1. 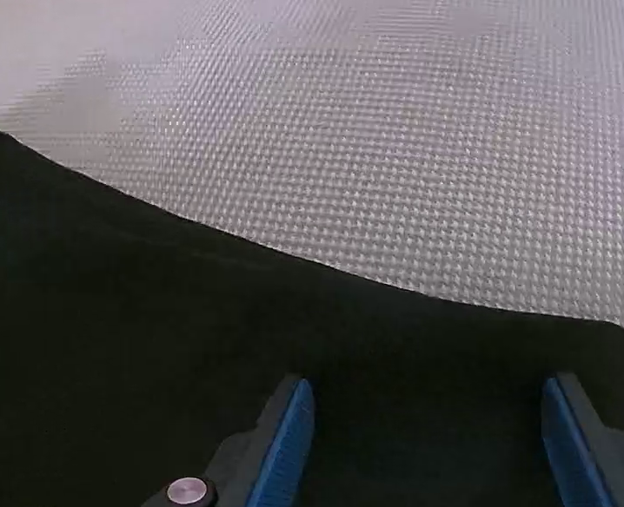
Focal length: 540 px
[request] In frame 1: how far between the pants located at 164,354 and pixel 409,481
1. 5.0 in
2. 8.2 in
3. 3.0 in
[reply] 3.
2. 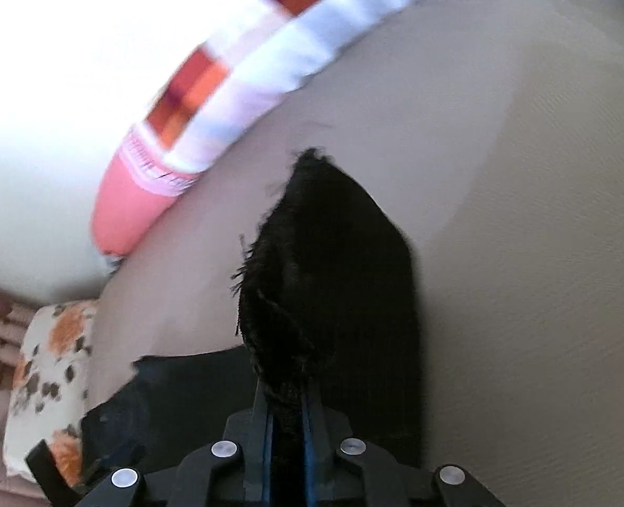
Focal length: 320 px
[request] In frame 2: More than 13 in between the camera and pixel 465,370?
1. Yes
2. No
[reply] 2.
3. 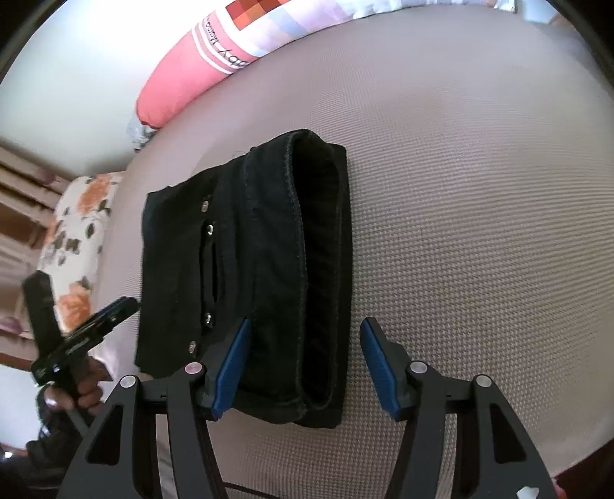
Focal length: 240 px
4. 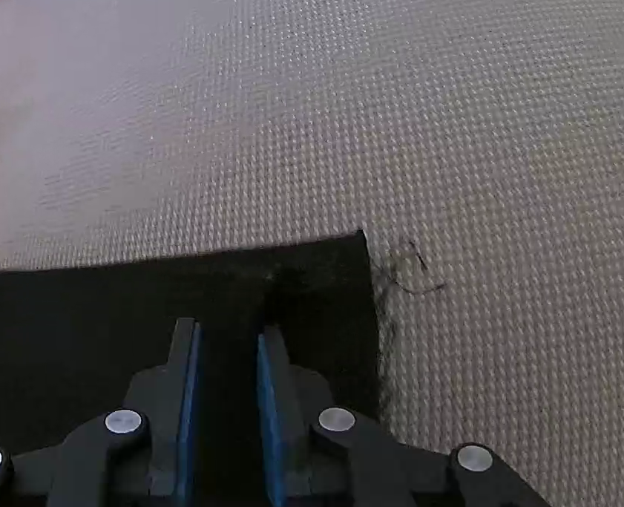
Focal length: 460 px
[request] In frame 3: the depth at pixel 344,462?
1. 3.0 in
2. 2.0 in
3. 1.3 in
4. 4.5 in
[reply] 4.
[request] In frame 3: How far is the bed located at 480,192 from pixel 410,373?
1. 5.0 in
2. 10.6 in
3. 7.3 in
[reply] 1.
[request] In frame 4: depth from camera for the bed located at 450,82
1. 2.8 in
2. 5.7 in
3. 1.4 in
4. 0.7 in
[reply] 2.
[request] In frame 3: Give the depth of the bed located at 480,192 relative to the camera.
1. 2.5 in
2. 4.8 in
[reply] 2.
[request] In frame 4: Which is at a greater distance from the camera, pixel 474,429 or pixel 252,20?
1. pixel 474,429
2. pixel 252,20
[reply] 2.
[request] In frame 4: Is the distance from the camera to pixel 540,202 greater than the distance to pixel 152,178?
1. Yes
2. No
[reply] 2.
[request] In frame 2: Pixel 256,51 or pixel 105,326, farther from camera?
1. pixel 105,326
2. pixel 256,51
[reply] 1.
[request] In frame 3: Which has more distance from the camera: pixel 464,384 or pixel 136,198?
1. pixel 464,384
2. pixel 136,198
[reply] 2.
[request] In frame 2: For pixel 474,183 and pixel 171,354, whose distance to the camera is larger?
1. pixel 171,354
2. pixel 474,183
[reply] 1.
